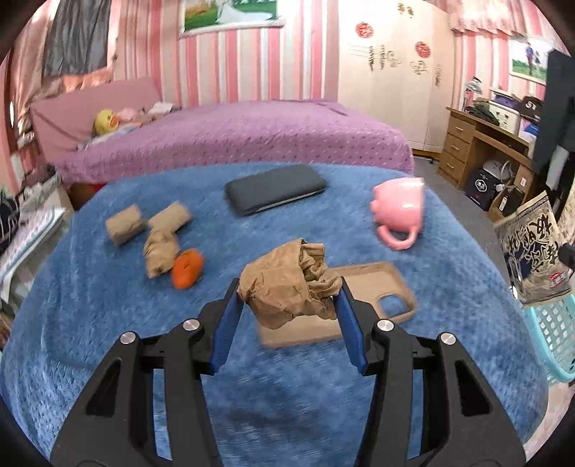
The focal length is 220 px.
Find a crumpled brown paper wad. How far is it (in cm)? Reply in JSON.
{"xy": [288, 287], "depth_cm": 9.7}
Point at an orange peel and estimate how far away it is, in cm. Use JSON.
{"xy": [187, 268], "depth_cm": 20.5}
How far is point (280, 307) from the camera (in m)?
0.10
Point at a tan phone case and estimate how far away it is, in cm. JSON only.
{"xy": [377, 284], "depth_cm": 21.0}
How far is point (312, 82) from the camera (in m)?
2.32
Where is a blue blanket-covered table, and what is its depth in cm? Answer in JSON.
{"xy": [108, 323], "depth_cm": 15.6}
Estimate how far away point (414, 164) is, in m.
2.05
